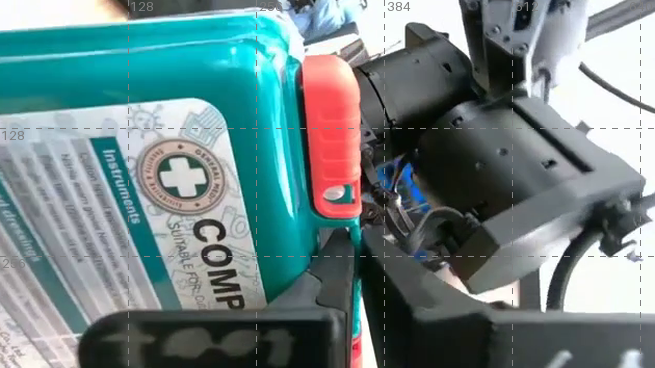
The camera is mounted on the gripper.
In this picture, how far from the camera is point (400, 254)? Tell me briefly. 8.5 centimetres.
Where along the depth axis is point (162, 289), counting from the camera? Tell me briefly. Depth: 8.3 centimetres.
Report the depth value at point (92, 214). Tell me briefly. That's 7.3 centimetres.
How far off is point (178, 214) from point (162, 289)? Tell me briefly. About 2.3 centimetres apart.
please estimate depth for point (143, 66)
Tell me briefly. Maybe 6.1 centimetres.
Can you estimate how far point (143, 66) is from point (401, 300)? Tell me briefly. Somewhere around 6.4 centimetres.
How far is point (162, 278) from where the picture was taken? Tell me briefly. I'd say 8.1 centimetres.
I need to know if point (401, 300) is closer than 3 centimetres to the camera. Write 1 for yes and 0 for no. 0
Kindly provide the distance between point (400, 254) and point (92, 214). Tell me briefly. Close to 7.2 centimetres.
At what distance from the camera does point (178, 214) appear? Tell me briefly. Depth: 7.4 centimetres.
